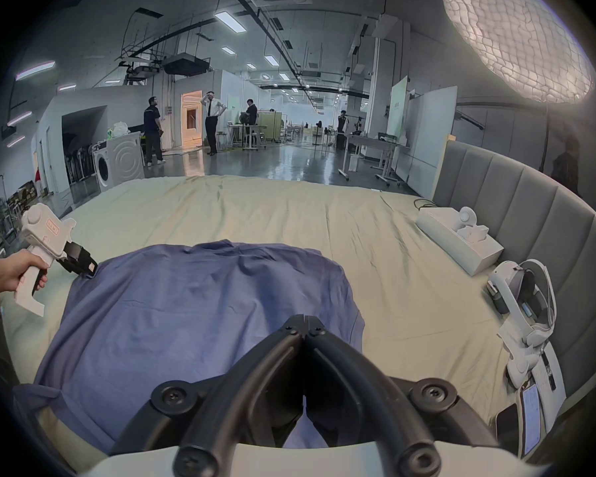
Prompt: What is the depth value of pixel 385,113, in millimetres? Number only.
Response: 4321

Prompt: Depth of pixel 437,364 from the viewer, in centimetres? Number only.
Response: 19

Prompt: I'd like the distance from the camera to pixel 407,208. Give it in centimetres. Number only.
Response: 71

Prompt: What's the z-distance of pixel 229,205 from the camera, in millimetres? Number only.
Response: 589

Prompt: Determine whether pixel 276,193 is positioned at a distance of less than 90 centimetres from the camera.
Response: yep

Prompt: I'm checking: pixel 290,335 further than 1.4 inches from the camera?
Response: yep

